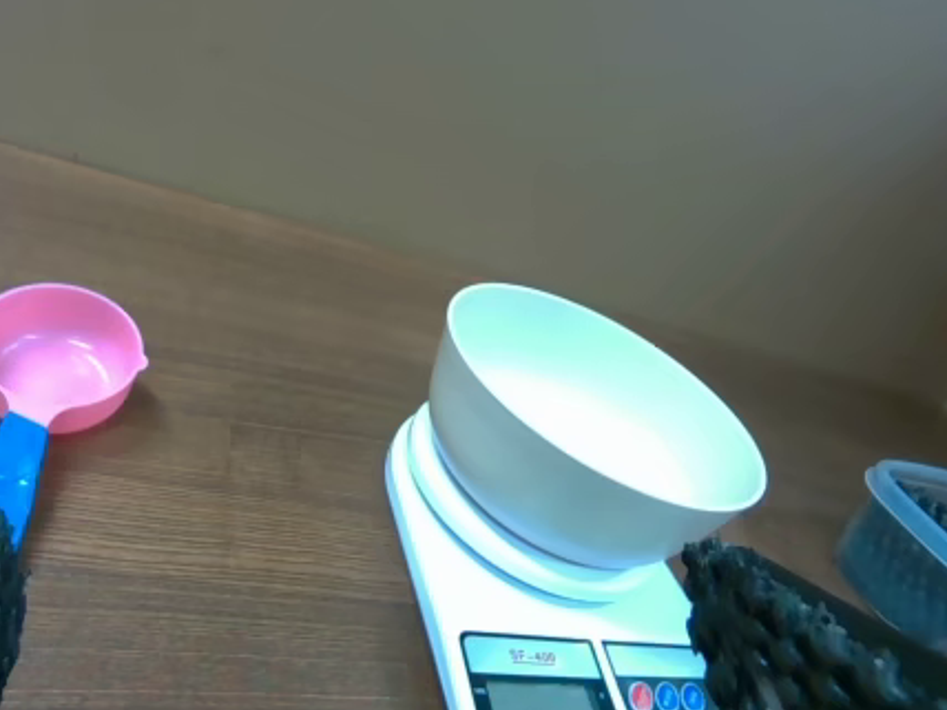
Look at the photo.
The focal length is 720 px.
**Question:** I need the width of the bowl near x=609, y=399.
**Answer:** 0.134 m.

**Question:** Next, the distance between the scoop near x=58, y=361 and the scale near x=560, y=644.
**Answer:** 0.265 m.

**Question:** How far off is the bowl near x=609, y=399 from whoever took this picture?
**Answer:** 0.415 m.

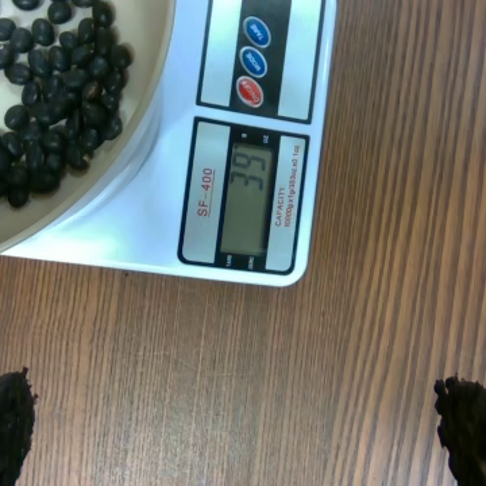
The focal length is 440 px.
**Question:** I need the width of the display.
**Answer:** 0.019 m.

**Question:** Next, the distance between the display near x=250, y=180 and the scale near x=199, y=213.
**Answer:** 0.029 m.

**Question:** How far off is the scale from whoever took this picture?
**Answer:** 0.202 m.

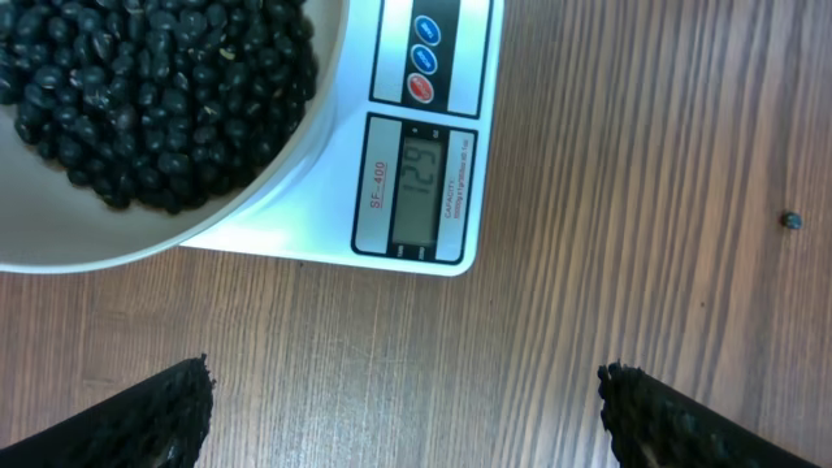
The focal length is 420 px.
**Question:** Next, the distance between the bowl near x=65, y=235 and the display near x=423, y=161.
**Answer:** 0.143 m.

**Question:** How far off is the scale from whoever took this picture?
**Answer:** 0.202 m.

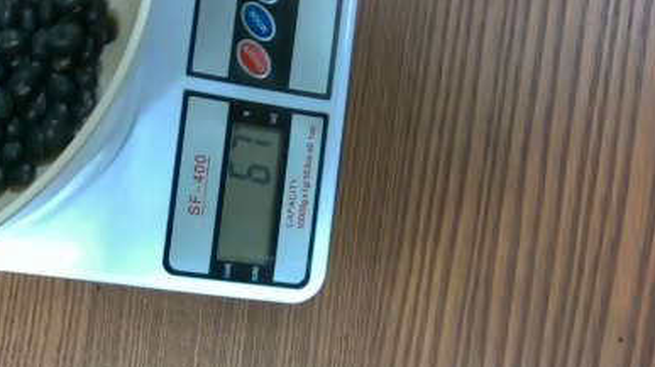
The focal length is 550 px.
**Question:** Next, the distance between the scale near x=190, y=205 and the display near x=246, y=229.
**Answer:** 0.022 m.

**Question:** How far off is the display from whoever took this picture?
**Answer:** 0.205 m.

